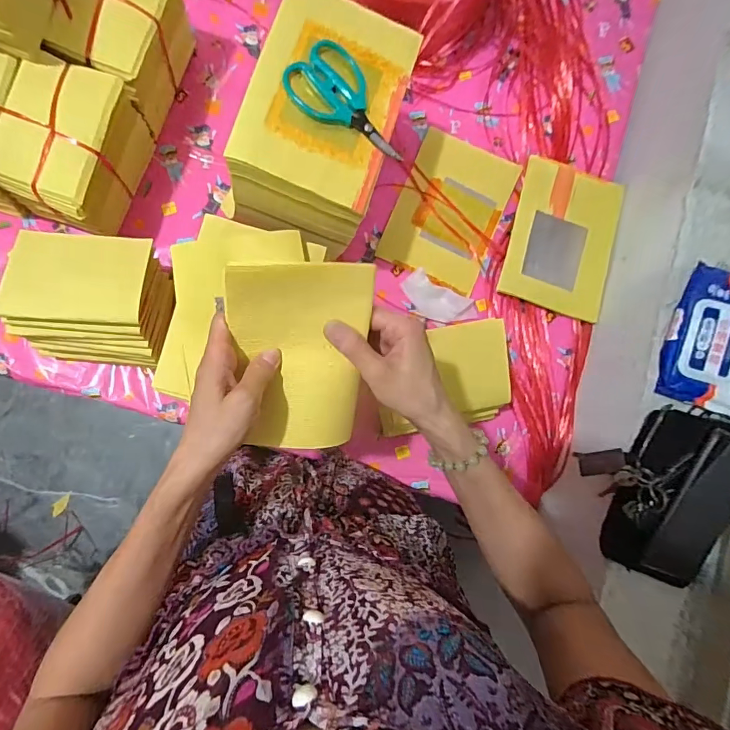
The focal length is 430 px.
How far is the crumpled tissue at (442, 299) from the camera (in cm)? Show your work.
Edge pixels: (403, 279), (468, 317)
Actual span across the view ≈ 11.4 cm
Apparent span = √((468 - 403)² + (317 - 279)²) = 75 px
Depth = focal length · actual span / apparent span = 430 · 11.4 / 75 = 65.4 cm
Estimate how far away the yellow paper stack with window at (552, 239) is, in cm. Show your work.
Edge pixels: (579, 171), (546, 309)
Actual span across the view ≈ 22.0 cm
Apparent span = √((579 - 546)² + (309 - 171)²) = 142 px
Depth = focal length · actual span / apparent span = 430 · 22.0 / 142 = 66.6 cm
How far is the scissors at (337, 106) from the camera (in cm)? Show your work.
Edge pixels: (300, 60), (402, 162)
Actual span across the view ≈ 15.8 cm
Apparent span = √((402 - 300)² + (162 - 60)²) = 144 px
Depth = focal length · actual span / apparent span = 430 · 15.8 / 144 = 47.2 cm
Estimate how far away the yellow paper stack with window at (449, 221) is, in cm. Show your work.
Edge pixels: (483, 149), (428, 276)
Actual span across the view ≈ 21.7 cm
Apparent span = √((483 - 428)² + (276 - 149)²) = 138 px
Depth = focal length · actual span / apparent span = 430 · 21.7 / 138 = 67.6 cm
